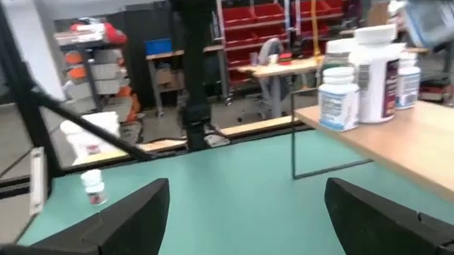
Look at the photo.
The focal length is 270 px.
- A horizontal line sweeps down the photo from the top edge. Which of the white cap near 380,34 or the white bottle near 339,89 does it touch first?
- The white cap.
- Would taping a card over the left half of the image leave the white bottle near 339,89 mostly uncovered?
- Yes.
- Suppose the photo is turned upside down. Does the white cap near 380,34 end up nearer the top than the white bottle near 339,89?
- No.
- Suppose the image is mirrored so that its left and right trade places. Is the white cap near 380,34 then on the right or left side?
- Left.
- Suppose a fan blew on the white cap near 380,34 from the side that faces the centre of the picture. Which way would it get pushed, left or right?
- Right.
